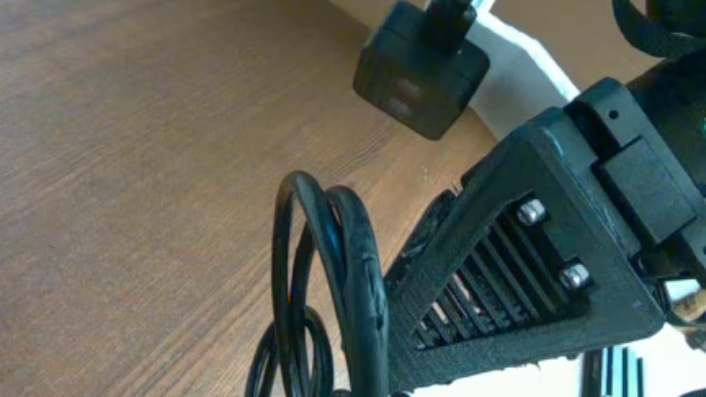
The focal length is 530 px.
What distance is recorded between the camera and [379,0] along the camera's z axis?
34.08 inches

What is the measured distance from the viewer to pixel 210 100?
1.925 ft

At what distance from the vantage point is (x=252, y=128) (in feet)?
1.92

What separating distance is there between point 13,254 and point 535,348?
1.219ft

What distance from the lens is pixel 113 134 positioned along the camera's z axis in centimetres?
49.5

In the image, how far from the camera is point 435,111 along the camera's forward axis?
0.630 ft

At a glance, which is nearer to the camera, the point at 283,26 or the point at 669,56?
the point at 669,56

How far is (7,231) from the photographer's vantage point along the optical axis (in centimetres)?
38.8

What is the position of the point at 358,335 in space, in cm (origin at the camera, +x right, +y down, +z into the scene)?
(0.1, 2.2, 8.5)

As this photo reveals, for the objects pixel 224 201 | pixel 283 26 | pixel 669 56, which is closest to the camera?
pixel 669 56

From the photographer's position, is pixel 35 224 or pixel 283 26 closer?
pixel 35 224

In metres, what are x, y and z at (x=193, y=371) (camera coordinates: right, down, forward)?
(-0.111, 0.122, 0.370)

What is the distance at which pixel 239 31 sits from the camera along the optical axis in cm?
70.9

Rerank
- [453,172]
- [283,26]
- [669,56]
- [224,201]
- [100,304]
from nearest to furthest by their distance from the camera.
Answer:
1. [669,56]
2. [100,304]
3. [224,201]
4. [453,172]
5. [283,26]

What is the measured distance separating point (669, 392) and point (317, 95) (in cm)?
54.8

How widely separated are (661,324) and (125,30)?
0.62m

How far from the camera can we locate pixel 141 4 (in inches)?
25.86

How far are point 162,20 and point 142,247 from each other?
343 millimetres

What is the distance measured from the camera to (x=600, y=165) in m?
0.14

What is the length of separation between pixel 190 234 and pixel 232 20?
1.243ft

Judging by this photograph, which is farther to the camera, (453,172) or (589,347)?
(453,172)

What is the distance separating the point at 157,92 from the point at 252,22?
233 mm

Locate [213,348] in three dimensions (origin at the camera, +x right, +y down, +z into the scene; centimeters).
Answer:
(-10.2, 11.1, 38.9)
